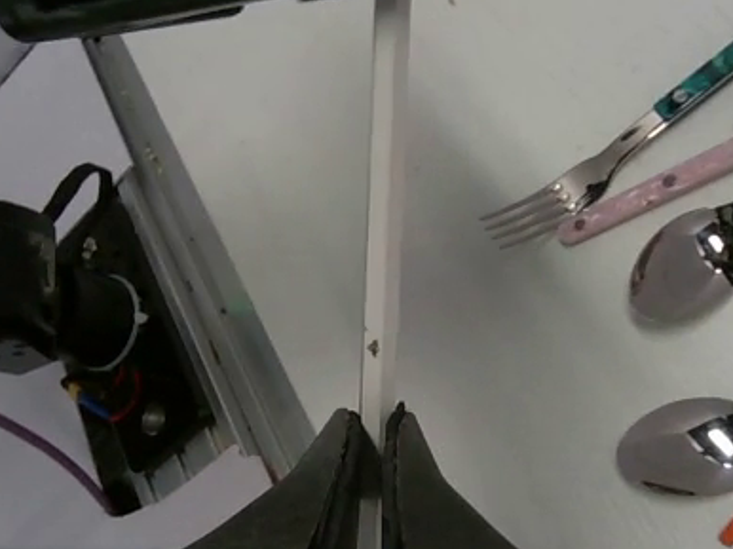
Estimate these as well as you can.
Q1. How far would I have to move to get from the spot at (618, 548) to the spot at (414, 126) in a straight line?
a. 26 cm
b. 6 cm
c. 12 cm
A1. a.

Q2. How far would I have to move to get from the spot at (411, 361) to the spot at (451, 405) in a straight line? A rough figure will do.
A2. 4 cm

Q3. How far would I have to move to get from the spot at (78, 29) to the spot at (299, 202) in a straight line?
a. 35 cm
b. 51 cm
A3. a.

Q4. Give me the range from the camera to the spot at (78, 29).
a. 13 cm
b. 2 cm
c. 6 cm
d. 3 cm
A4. a.

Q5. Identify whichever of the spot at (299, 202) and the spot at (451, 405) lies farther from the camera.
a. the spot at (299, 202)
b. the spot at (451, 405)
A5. a.

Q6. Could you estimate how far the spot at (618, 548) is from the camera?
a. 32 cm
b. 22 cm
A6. a.

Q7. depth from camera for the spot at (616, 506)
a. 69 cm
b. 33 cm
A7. b.

